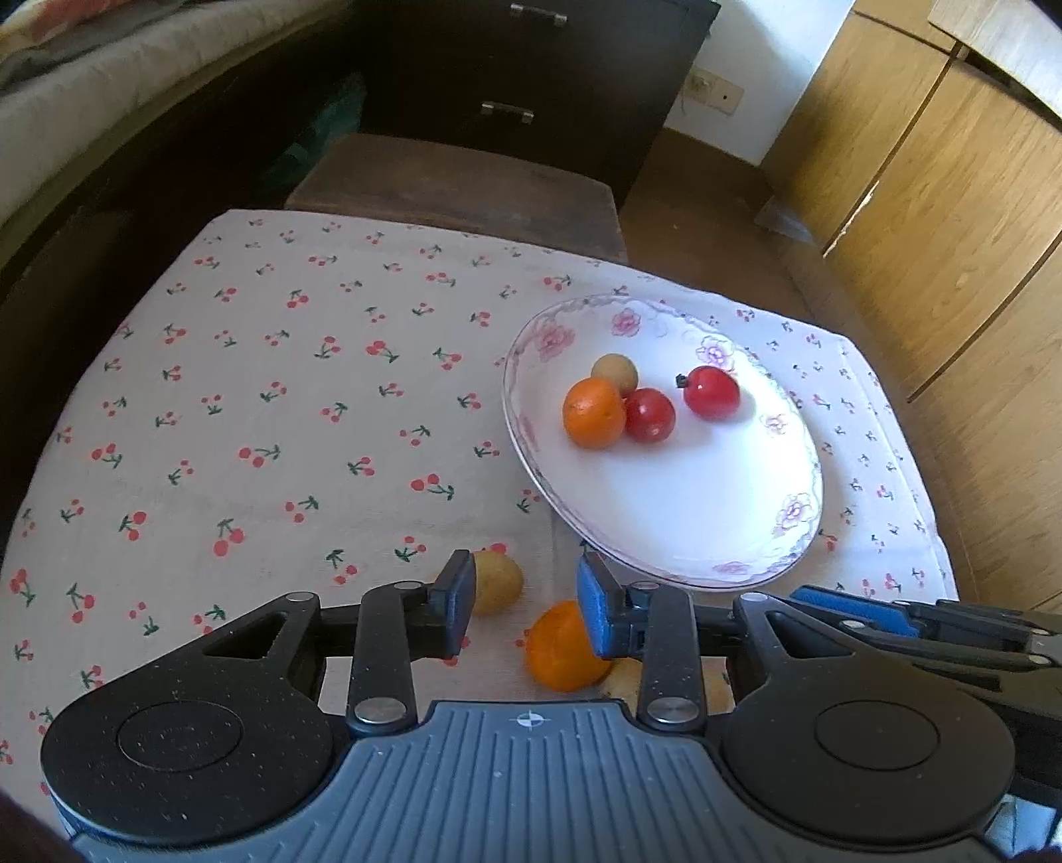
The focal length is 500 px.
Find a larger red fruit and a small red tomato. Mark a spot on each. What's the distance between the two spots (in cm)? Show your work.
Larger red fruit: at (712, 392), depth: about 27.2 cm
Small red tomato: at (649, 415), depth: about 25.0 cm
Gap across the image: about 4.7 cm
Depth gap = 27.2 - 25.0 = 2.2 cm
Total distance = sqrt(gap across the image^2 + depth gap^2) = sqrt(4.7^2 + 2.2^2) = 5.2 cm
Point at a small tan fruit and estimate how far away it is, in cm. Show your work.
Location: (616, 374)
Edge pixels: (597, 360), (638, 384)
Size in pixels = sqrt((638 - 597)^2 + (384 - 360)^2) = 48 px
Actual size: about 2.6 cm
Depth = focal length * actual size / size in pixels = 500 * 2.6 / 48 = 27.1 cm
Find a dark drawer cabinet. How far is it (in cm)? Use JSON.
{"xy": [525, 87], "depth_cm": 69.7}
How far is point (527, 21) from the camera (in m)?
0.590
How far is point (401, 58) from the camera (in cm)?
63.2
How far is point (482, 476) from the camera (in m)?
0.234
